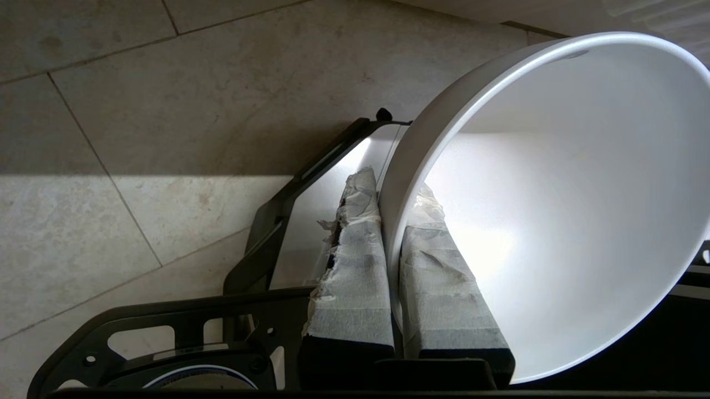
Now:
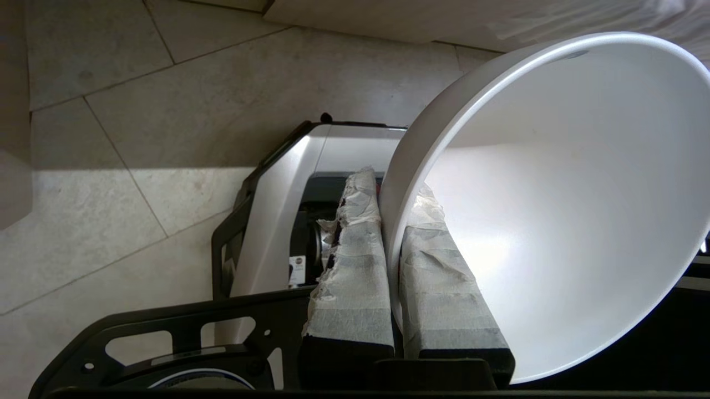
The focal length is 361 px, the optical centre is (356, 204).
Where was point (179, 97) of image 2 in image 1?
[183, 80]
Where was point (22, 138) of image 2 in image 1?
out of view
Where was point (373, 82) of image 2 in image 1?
[429, 71]
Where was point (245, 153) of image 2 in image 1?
[267, 157]
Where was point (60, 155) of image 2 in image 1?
[12, 154]
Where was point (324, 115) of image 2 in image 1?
[381, 111]
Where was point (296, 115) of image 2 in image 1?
[334, 109]
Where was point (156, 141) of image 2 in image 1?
[150, 138]
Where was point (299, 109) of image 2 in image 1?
[338, 102]
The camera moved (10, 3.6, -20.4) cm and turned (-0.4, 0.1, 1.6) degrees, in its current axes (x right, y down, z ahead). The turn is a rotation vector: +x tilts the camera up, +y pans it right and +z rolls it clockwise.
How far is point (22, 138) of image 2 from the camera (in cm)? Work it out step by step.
In image 1: out of view, so can't triangulate
Depth by eye ≈ 61.9 cm
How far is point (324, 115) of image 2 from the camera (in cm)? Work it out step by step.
In image 1: (381, 111)
Lens distortion: small
Without the rotation = (381, 111) rotated by (0.4, -0.1, -1.6) degrees = (378, 108)
Parallax in x = 378 - 324 = 54 px
Pixels from centre = 378 - 356 = 22 px
Depth = (focal length * move right - pixels from centre * move ahead) / parallax = (361 * 10 - 22 * (-20.4)) / 54 = (3610 - (-448.8)) / 54 = 4058.8 / 54 = 75.2 cm
